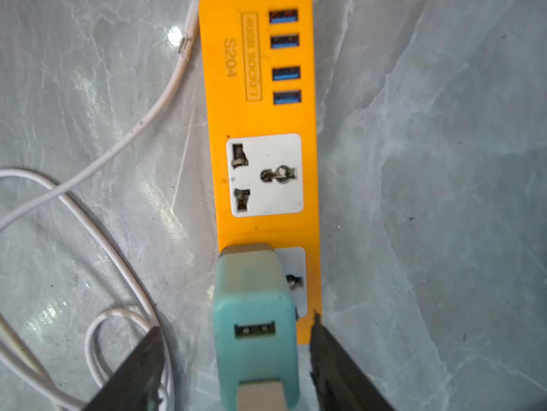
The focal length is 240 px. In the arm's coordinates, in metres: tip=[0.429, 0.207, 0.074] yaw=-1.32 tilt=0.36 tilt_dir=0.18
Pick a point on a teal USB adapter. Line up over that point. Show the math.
Teal USB adapter: at (256, 346)
Spot straight below the gripper: (240, 339)
Offset right in the picture ~ 0.004 m
Offset up in the picture ~ 0.011 m, ignoring height (the point only appears below the landing spot because of the viewpoint)
Picture right, in the arm's axes = (cos(yaw), sin(yaw)) = (cos(-1.32), sin(-1.32)) = (0.248, -0.969)
Picture up, in the arm's axes = (-sin(yaw), cos(yaw)) = (0.969, 0.248)
Move = offset right * picture right + offset up * picture up = 0.004 * (0.248, -0.969) + 0.011 * (0.969, 0.248) = (0.012, -0.001) m
Goal = tip + move = (0.429, 0.207) + (0.012, -0.001) = (0.441, 0.206) m
Length of the move = sqrt(0.012**2 + (-0.001)**2) = 0.012 m
Lined up before the move (within 0.02 m)? 0.012 < 0.02, so yes
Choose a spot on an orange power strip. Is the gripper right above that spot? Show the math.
Orange power strip: at (260, 119)
Spot straight below the gripper: (240, 339)
Offset right in the picture ~ 0.009 m
Offset up in the picture ~ 0.082 m
Picture right, in the arm's axes = (cos(yaw), sin(yaw)) = (cos(-1.32), sin(-1.32)) = (0.248, -0.969)
Picture up, in the arm's axes = (-sin(yaw), cos(yaw)) = (0.969, 0.248)
Move = offset right * picture right + offset up * picture up = 0.009 * (0.248, -0.969) + 0.082 * (0.969, 0.248) = (0.082, 0.012) m
Goal = tip + move = (0.429, 0.207) + (0.082, 0.012) = (0.511, 0.219) m
Length of the move = sqrt(0.082**2 + 0.012**2) = 0.083 m
Lined up (within 0.02 m)? 0.083 >= 0.02, so no
